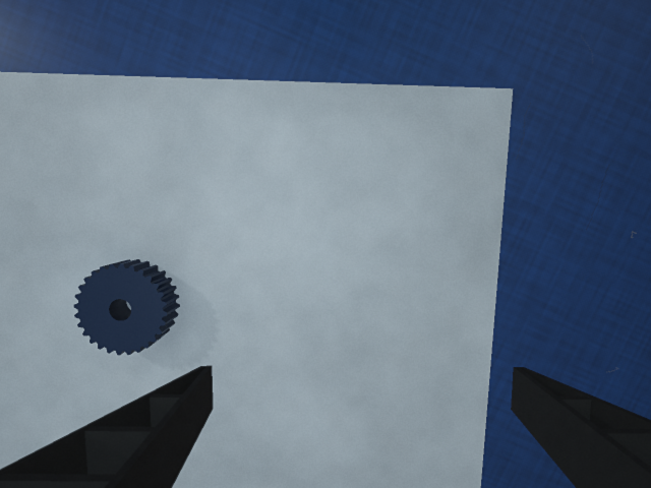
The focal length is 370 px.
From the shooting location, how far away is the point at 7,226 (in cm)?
20.0

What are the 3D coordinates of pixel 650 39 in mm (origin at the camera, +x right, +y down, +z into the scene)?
(166, -105, 188)

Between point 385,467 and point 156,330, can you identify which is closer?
point 156,330

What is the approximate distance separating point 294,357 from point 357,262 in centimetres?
6.4

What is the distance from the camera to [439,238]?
0.651 feet

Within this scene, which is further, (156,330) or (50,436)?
(50,436)

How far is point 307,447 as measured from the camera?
8.29 inches

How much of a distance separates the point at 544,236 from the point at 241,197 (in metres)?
0.16

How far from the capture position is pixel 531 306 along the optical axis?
0.662 feet

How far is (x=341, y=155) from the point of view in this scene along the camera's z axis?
195 mm

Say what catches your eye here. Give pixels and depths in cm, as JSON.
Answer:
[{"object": "gear", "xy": [114, 312], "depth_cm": 19.1}]

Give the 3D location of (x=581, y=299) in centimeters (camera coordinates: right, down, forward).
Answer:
(14.0, 3.0, 20.1)

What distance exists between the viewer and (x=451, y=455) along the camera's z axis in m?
0.21

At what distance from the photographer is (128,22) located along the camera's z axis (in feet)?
0.62

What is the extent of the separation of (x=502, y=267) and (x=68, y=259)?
0.24 meters

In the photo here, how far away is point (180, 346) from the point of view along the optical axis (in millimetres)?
206

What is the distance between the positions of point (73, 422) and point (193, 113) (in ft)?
0.61
